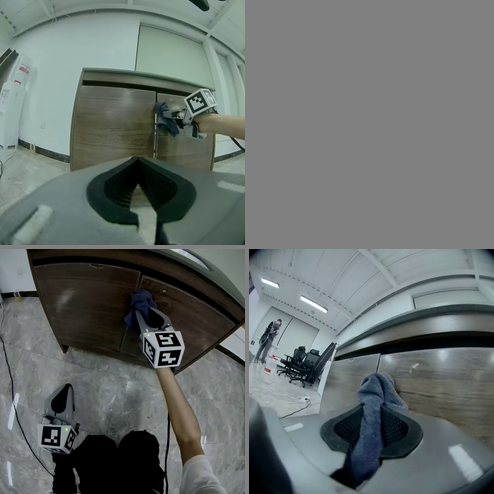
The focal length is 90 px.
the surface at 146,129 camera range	0.38 metres
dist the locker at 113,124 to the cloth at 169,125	0.23 metres
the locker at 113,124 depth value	0.38 metres
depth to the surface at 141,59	1.13 metres
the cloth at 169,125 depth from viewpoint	0.33 metres
